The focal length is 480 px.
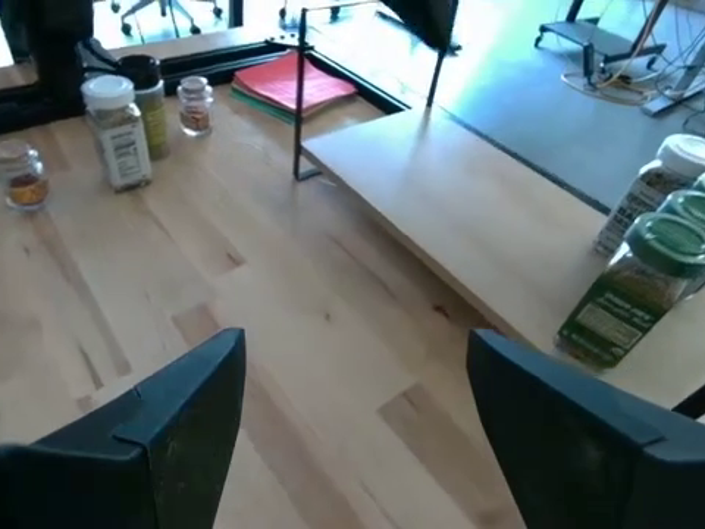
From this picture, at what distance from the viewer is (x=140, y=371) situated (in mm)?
343

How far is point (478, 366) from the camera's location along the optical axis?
10.3 cm

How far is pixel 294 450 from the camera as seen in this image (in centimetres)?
32.0

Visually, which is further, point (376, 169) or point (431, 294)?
point (376, 169)

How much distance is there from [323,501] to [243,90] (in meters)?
0.548

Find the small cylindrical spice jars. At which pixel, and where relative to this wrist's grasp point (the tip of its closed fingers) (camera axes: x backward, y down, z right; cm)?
(658, 256), offset (-17.7, -2.4, 17.3)

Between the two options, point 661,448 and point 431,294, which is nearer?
point 661,448

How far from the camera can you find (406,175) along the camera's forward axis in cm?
49.5

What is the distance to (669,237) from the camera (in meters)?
0.293

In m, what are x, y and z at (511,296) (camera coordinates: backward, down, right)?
(-0.392, 0.025, 0.126)

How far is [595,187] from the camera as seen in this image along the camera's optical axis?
218.7cm

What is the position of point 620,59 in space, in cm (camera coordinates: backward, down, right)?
(-310.8, -128.1, 166.5)

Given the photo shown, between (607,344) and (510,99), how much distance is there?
2.697 m

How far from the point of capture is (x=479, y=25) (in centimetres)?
359.1

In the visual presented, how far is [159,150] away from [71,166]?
97 millimetres

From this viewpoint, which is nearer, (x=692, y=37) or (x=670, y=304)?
(x=670, y=304)

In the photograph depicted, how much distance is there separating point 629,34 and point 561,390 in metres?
4.142

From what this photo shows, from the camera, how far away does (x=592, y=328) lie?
33.3 centimetres

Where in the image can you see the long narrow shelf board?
[482, 221]
